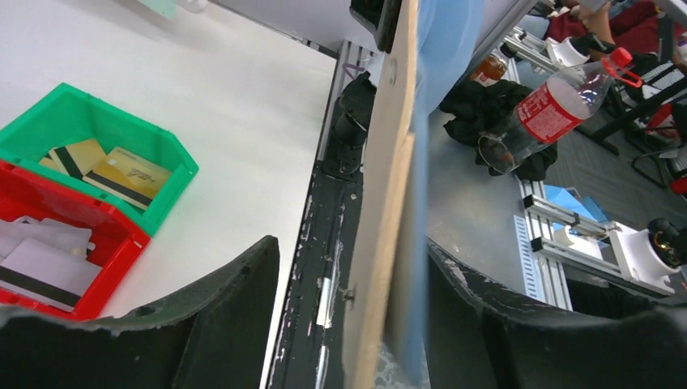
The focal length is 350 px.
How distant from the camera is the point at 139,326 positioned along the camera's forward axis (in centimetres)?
5.4

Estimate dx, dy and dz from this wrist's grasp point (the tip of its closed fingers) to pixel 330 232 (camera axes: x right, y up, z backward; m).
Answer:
(-0.029, -0.041, -0.422)

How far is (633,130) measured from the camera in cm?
342.8

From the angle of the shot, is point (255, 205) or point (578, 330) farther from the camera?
point (255, 205)

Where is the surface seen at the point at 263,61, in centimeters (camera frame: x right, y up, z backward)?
(-17.1, 26.7, -69.7)

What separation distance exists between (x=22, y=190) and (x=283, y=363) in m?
0.360

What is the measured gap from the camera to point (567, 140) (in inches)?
112.83

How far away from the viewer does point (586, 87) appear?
63.2cm

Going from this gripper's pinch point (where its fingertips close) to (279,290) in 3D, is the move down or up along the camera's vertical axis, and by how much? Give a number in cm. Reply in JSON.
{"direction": "down", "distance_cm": 11.5}

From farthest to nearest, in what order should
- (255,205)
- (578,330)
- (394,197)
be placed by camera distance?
1. (255,205)
2. (394,197)
3. (578,330)

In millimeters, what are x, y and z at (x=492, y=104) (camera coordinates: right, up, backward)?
(339, 215, -828)

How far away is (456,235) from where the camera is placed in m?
0.685

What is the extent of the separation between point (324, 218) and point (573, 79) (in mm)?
530

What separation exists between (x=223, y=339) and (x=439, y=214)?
25.60 inches

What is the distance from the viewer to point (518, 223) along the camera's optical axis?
77.8 cm

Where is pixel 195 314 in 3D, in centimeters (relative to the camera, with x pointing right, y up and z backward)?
(-3.0, -2.3, -6.8)

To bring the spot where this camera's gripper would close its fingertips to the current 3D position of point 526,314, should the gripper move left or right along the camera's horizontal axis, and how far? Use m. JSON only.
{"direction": "right", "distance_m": 0.036}

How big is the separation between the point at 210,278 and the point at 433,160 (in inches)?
28.14

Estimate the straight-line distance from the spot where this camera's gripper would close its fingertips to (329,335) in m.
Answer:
0.385

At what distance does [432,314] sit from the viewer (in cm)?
10.4

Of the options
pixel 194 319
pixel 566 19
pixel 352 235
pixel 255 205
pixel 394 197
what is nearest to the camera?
pixel 194 319

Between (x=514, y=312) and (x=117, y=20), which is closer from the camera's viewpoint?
(x=514, y=312)

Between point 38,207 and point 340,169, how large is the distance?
421mm

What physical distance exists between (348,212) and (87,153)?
0.385 m

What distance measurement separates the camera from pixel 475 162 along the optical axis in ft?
2.699

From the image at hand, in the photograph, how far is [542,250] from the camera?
0.749 m

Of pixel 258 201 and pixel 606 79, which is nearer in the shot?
pixel 258 201
